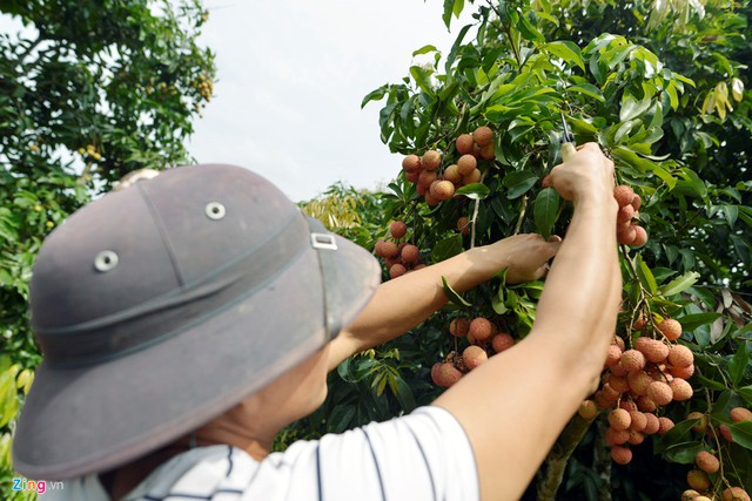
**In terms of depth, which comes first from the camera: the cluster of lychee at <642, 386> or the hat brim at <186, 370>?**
Going with the hat brim.

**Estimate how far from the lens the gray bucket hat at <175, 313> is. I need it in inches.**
I'd say 18.4 in.

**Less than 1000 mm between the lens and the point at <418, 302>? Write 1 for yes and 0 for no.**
1

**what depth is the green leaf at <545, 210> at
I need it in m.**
Roughly 0.729 m from the viewpoint.

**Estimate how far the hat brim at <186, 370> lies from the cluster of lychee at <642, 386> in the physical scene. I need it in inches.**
22.2 in or so.

